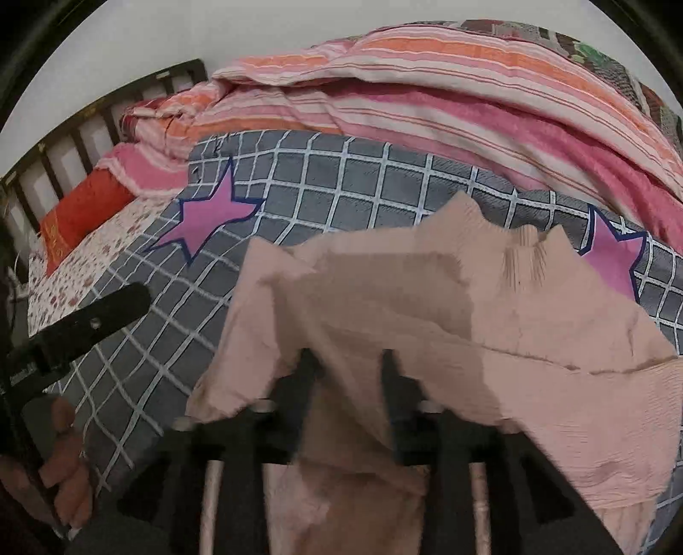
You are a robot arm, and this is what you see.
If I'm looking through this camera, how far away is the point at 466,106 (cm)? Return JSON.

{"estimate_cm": 18.7}

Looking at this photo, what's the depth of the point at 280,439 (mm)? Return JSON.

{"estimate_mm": 70}

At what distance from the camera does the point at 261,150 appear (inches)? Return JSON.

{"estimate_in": 11.1}

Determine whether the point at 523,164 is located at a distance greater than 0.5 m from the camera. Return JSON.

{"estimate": false}

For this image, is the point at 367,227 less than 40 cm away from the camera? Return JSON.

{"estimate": true}

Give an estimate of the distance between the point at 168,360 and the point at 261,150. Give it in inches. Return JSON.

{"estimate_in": 10.2}

